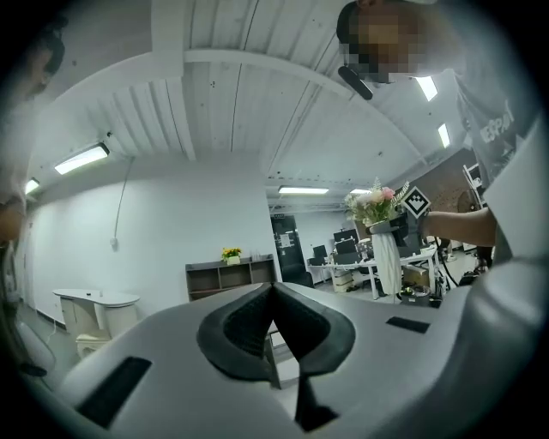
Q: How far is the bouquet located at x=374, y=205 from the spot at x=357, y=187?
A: It's about 4.14 m.
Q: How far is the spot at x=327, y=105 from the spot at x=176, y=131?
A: It's about 1.93 m.
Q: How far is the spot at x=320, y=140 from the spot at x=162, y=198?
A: It's about 2.37 m.
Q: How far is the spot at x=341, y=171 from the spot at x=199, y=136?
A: It's about 2.99 m.
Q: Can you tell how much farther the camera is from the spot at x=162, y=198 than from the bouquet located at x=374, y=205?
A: It's 0.88 m deeper.
